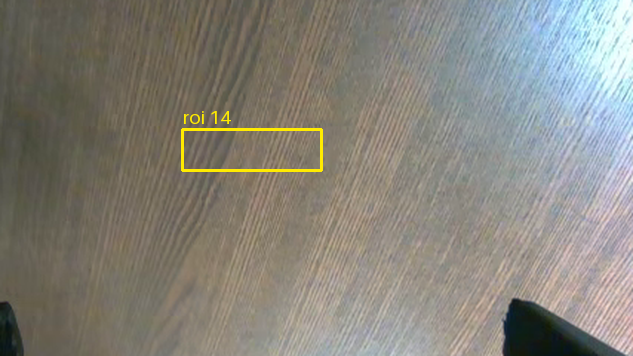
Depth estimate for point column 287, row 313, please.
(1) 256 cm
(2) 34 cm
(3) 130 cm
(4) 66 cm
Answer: 2
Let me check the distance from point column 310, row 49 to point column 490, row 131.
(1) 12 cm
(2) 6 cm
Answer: 1
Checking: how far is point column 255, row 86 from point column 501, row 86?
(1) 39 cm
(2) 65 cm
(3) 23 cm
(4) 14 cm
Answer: 4
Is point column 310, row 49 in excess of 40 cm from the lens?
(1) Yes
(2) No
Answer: 2
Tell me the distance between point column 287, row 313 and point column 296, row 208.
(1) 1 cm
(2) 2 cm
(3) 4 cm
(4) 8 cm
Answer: 4
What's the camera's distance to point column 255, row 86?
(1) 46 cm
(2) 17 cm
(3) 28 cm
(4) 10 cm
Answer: 3
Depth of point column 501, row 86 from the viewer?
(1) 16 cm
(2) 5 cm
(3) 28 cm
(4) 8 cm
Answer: 3
